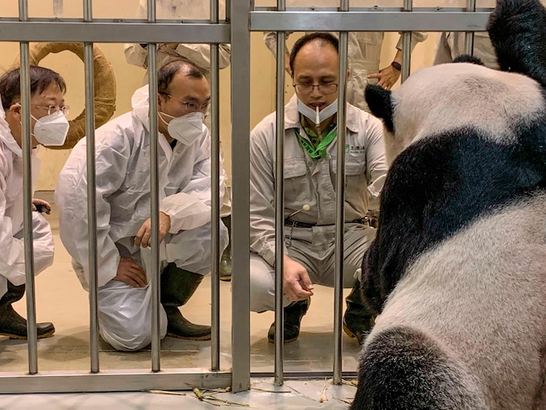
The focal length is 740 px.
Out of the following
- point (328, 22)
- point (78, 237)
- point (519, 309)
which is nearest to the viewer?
point (519, 309)

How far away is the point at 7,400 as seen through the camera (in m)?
2.44

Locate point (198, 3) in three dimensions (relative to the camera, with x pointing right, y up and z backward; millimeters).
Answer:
(-257, 691, -2559)

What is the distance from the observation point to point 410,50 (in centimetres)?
238

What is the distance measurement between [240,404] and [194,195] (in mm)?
1121

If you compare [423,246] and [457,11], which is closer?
[423,246]

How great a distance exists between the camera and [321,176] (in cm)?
303

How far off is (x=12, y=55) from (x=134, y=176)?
3.23 m

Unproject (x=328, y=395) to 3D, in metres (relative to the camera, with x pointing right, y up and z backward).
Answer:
(0.18, -0.64, -2.47)

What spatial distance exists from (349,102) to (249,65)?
1140mm

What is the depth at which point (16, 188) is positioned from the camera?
3123mm

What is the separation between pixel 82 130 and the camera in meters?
3.82

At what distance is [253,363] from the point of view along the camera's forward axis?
286cm

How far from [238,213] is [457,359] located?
0.96 metres

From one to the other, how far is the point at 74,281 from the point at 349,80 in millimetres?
2174

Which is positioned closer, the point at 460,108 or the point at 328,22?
the point at 460,108

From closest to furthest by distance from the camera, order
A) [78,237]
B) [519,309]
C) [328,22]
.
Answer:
1. [519,309]
2. [328,22]
3. [78,237]

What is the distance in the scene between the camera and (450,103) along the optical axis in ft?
5.79

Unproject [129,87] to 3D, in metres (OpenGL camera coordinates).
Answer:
(-1.03, 0.84, -5.34)

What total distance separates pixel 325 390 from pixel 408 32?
1214mm

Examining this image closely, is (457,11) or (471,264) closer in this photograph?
(471,264)

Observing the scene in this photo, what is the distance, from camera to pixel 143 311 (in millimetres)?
3114

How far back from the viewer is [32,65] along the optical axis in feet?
10.2
